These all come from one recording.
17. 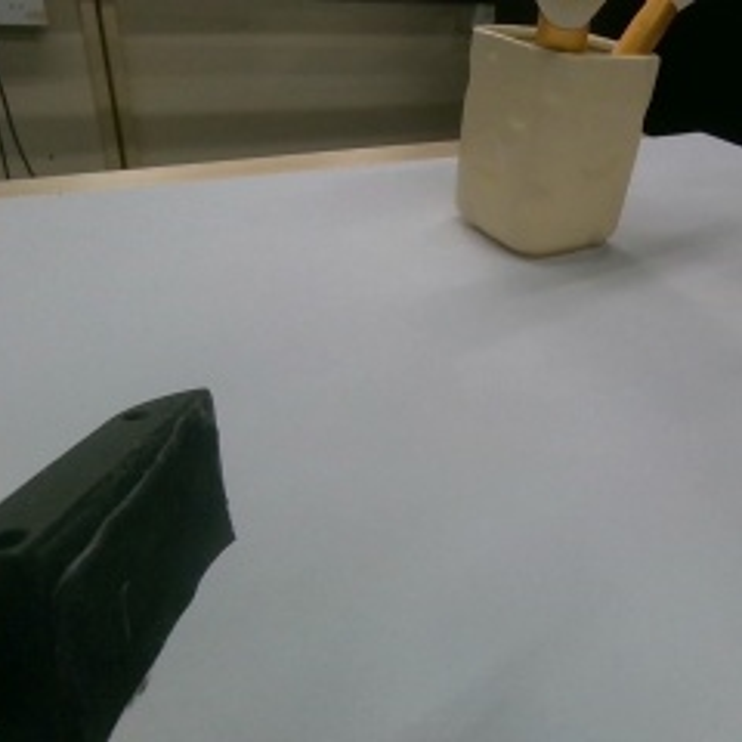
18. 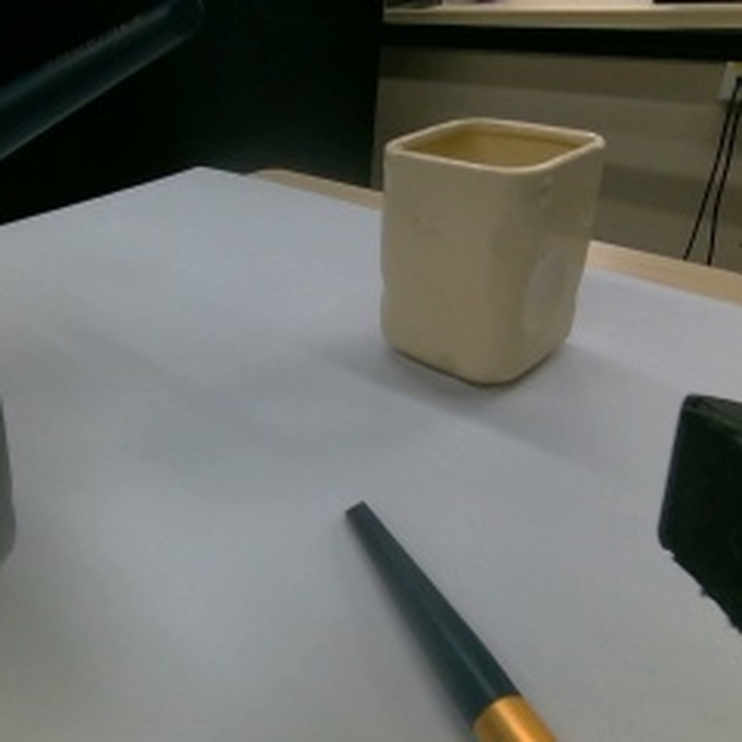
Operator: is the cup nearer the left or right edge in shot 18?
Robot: Right
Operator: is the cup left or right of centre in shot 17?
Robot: Right
